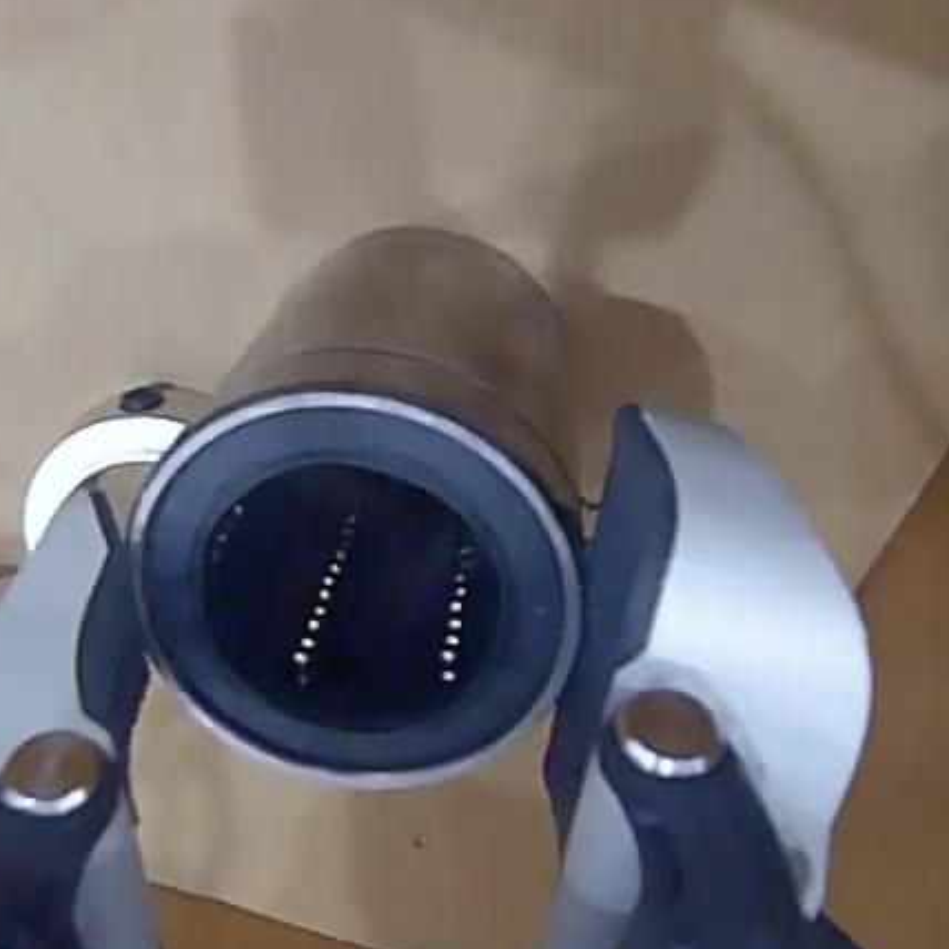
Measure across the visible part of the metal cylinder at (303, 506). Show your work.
Physical span ≈ 4.5 cm
Opposite edges: (136, 506), (577, 506)
Span in pixels = 577 − 136 = 441 px
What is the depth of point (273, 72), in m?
0.161
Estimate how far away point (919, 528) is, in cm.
18.0
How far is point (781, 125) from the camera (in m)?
0.157
